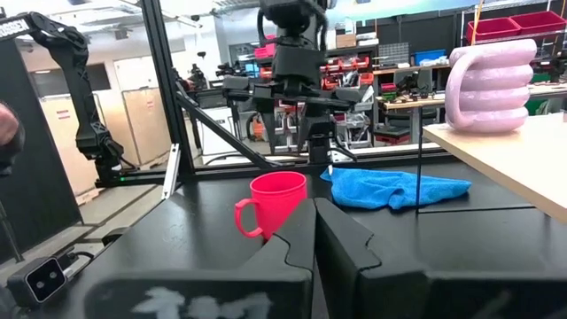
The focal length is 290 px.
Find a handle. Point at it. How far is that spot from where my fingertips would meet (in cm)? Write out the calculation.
Where the fingertips would meet: pixel (312, 208), depth ≈ 10.9 cm
Handle: pixel (459, 120), depth ≈ 33.9 cm
Forward = object depth - fingertip depth = 33.9 - 10.9 = 23.0 cm
Right of the fingertips ≈ 19.8 cm
Down from the fingertips ≈ -6.6 cm
Straight-line distance = √(forward² + right² + down²) = √(23.0² + 19.8² + (-6.6)²) = 31.1 cm
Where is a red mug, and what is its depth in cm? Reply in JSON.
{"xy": [280, 182], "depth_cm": 48.4}
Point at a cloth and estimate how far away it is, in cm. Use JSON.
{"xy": [365, 189], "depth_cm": 57.3}
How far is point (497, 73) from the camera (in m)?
0.325
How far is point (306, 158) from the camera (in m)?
0.803
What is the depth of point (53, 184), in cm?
258.7
